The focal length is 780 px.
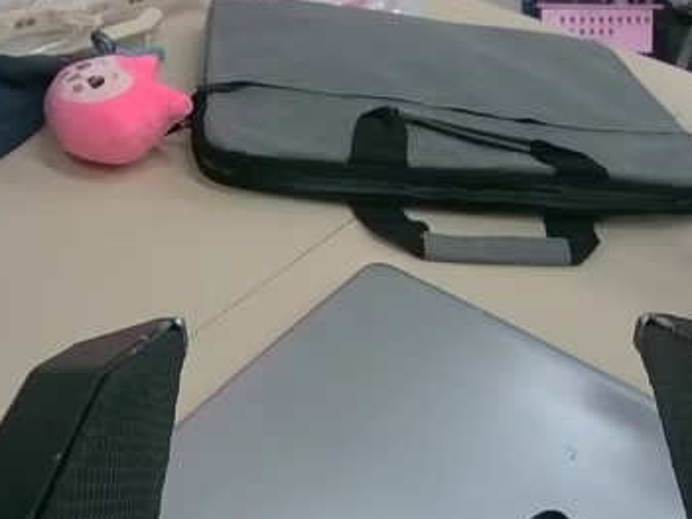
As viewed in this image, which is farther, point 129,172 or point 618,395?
point 129,172

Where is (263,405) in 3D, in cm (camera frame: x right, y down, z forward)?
(-3.8, 6.7, 35.6)

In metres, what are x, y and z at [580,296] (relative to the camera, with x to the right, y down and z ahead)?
(0.138, 0.022, 0.456)

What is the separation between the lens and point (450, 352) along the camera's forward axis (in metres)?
0.386

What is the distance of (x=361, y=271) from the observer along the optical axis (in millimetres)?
441

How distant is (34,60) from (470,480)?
15.35 inches

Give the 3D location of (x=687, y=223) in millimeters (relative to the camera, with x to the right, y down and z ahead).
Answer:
(236, -25, 534)

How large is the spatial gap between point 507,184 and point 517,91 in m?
0.121

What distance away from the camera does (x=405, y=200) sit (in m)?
0.506

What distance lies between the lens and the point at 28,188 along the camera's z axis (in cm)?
48.7

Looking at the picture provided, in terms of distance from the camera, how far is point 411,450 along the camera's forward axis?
1.101 feet

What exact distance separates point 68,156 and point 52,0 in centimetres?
13.4

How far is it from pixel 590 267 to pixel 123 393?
0.437 meters

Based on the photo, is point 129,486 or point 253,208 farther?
point 253,208

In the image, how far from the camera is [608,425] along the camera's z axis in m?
0.356

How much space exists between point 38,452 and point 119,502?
0.042 ft

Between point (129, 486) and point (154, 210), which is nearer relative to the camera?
point (129, 486)

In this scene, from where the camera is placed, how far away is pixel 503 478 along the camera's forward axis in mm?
326

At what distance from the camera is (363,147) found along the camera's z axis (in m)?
0.505

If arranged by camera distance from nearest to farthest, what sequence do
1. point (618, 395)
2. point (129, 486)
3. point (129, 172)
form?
point (129, 486) → point (618, 395) → point (129, 172)

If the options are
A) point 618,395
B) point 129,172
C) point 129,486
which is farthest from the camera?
point 129,172

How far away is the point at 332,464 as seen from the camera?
329mm

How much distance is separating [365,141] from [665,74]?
40.7 centimetres
